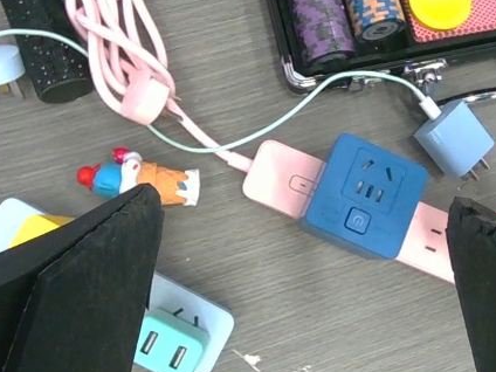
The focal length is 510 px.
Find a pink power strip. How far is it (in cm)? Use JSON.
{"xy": [286, 170], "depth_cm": 35.3}
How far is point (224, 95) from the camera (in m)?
0.388
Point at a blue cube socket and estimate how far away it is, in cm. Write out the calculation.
Position in the image: (372, 184)
Edges: (344, 248), (387, 151)
Apparent size = sqrt((387 - 344)**2 + (248 - 151)**2) = 106 px
Real size ~ 6.3 cm
Depth = focal length * real size / apparent size = 510 * 6.3 / 106 = 30.3 cm
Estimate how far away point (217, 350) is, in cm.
32.3
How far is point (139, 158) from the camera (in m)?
0.348
